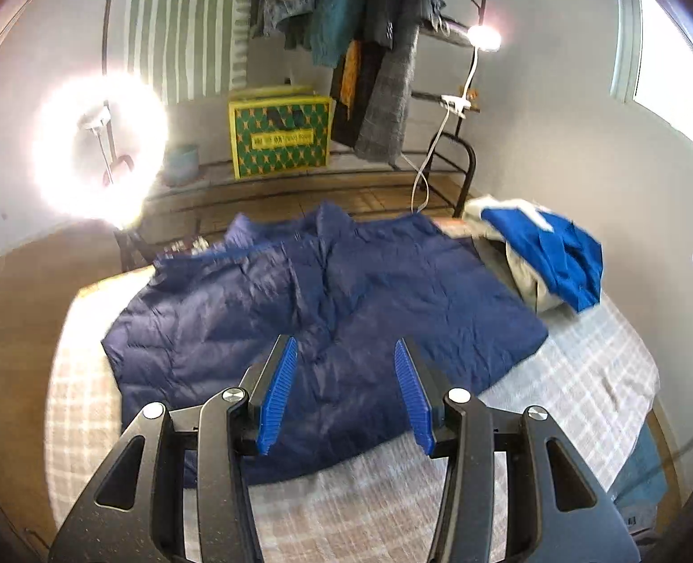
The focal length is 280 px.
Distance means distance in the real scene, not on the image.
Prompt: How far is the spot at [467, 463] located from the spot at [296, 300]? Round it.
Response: Around 0.33 m

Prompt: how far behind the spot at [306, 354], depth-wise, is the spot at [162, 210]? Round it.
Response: Around 0.75 m

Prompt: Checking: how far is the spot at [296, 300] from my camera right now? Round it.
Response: Around 0.37 m

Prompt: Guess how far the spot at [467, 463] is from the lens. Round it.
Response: Around 0.05 m

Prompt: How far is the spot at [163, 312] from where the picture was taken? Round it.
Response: Around 0.33 m

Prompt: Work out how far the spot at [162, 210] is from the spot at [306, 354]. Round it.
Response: Around 1.17 m

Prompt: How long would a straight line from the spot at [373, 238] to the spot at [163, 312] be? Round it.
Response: Around 0.36 m

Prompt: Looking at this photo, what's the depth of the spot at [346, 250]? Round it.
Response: Around 0.45 m

